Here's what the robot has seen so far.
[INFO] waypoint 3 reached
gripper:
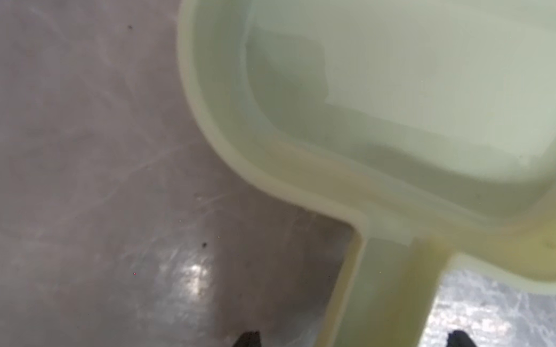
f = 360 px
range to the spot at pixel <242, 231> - 4 inches
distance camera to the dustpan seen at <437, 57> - 4 inches
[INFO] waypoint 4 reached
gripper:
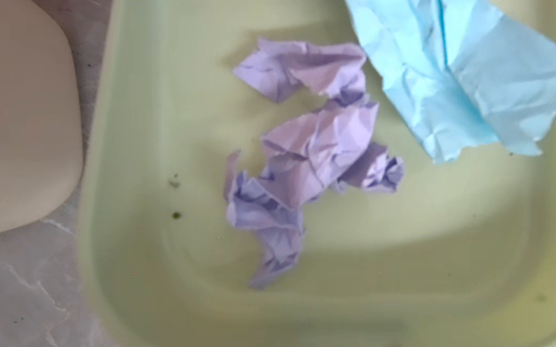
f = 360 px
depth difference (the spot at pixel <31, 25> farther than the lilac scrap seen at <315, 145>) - 8 inches
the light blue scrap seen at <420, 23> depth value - 4 inches
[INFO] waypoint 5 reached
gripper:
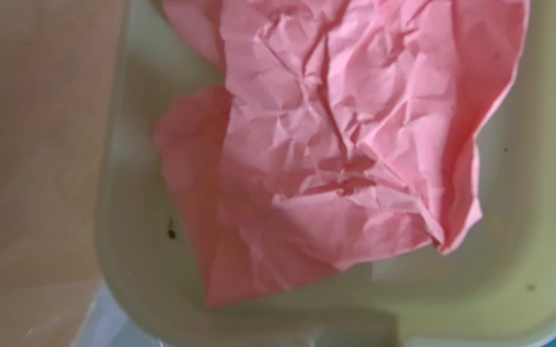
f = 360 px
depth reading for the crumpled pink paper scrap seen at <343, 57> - 3 inches
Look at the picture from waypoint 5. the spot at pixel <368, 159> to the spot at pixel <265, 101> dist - 1 inch
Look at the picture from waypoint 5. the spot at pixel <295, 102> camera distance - 3 inches
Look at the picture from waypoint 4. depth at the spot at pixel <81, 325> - 14 inches
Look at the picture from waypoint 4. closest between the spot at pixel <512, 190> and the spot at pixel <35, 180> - The spot at pixel <512, 190>
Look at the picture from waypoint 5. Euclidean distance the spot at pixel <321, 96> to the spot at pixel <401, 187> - 1 inch
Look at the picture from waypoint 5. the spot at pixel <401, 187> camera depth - 3 inches
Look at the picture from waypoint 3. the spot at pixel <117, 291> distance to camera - 4 inches
